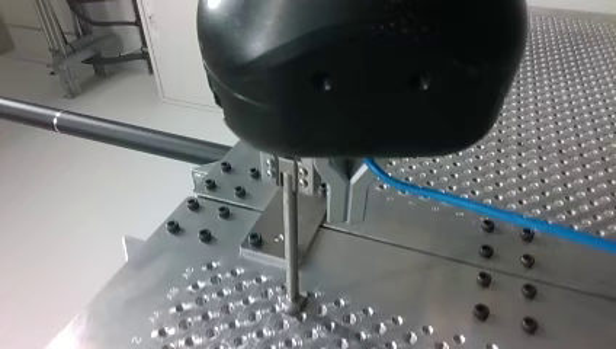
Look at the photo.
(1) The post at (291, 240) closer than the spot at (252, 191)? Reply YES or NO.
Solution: YES
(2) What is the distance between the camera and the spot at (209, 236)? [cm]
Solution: That's 35.3 centimeters.
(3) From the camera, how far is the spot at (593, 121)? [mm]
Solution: Depth: 506 millimeters.
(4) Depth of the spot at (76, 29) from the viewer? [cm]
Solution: Close to 201.8 centimeters.
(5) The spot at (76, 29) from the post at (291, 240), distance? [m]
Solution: My estimate is 2.177 meters.
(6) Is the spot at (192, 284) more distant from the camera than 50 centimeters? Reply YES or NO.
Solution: NO
